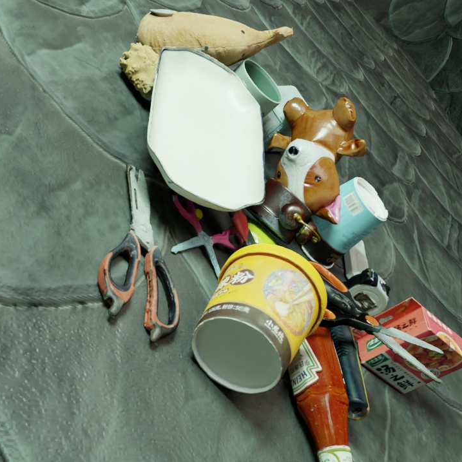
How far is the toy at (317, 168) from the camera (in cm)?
86.9
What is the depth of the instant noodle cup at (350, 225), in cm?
90.9
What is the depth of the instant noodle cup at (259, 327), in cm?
59.6
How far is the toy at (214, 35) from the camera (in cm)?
86.3
